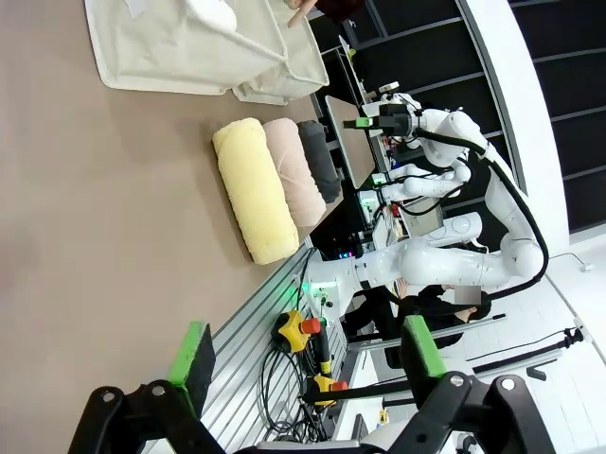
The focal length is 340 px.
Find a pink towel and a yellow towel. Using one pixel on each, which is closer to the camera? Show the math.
Pink towel: pixel (304, 199), depth: about 65.5 cm
Yellow towel: pixel (251, 180), depth: about 47.5 cm
Depths: 47.5 < 65.5
Closer: yellow towel
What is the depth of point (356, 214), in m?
1.974
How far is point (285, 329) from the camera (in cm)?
77.3
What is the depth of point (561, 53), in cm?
336.5
